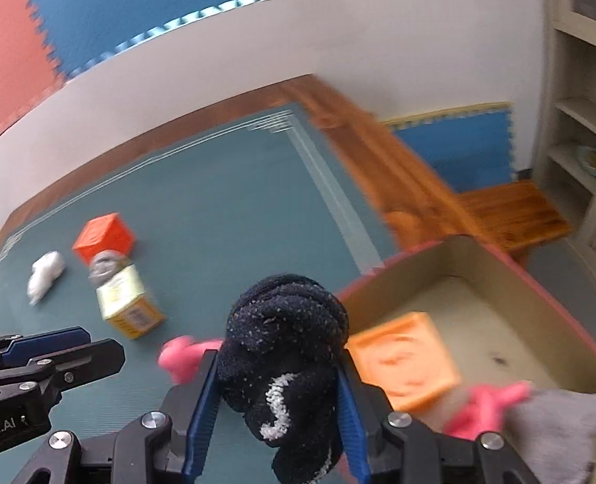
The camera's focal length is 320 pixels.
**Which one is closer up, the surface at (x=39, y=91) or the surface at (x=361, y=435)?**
the surface at (x=361, y=435)

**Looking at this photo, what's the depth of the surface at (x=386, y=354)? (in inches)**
7.1 inches

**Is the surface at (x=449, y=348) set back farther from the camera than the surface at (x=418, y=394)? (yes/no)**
yes

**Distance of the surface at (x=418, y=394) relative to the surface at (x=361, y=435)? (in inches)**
4.4 inches

